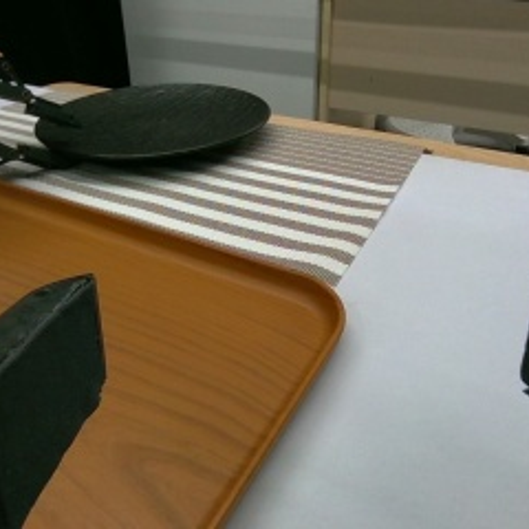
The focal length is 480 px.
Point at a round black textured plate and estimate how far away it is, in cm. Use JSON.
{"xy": [159, 120], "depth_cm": 46.3}
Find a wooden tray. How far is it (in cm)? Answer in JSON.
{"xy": [223, 325], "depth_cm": 22.9}
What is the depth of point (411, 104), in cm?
141.5
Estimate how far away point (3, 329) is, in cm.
7.3
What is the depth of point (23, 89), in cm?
35.8
